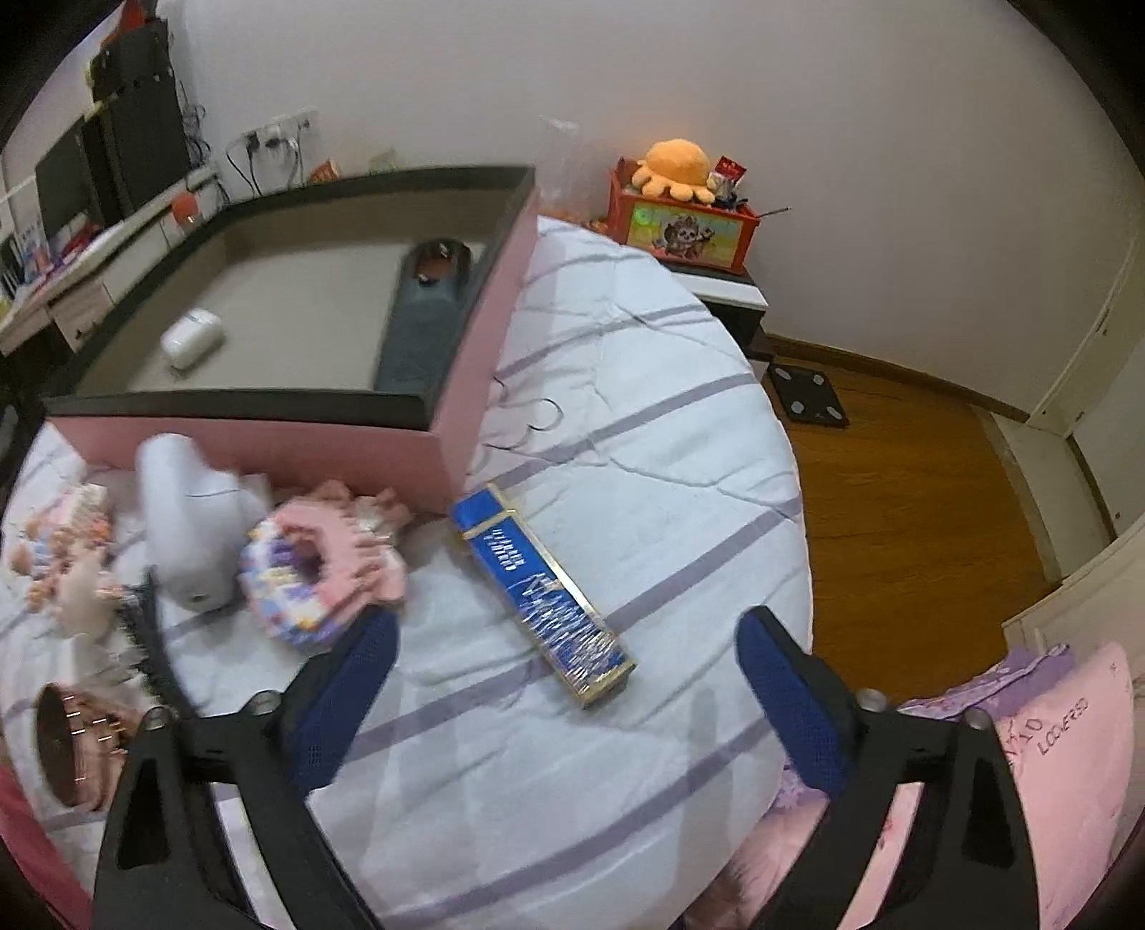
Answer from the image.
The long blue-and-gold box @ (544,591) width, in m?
~0.020 meters

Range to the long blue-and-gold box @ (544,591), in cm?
~13.1 centimeters

